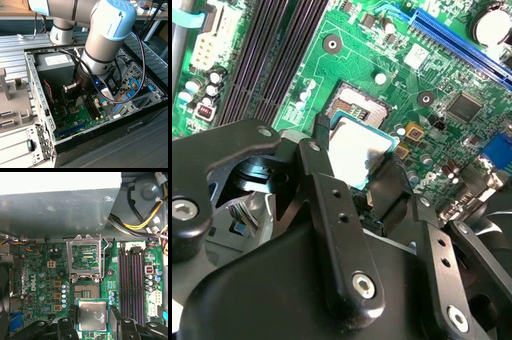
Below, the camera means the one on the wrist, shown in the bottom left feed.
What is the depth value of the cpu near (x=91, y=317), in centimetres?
14.9 centimetres

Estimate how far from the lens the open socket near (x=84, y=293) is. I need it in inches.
8.4 inches

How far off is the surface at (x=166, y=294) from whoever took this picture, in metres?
0.219 metres

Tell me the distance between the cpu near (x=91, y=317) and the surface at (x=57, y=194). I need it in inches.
4.9 inches

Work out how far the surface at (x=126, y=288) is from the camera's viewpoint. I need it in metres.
0.207 metres

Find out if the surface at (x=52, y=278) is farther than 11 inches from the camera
nope

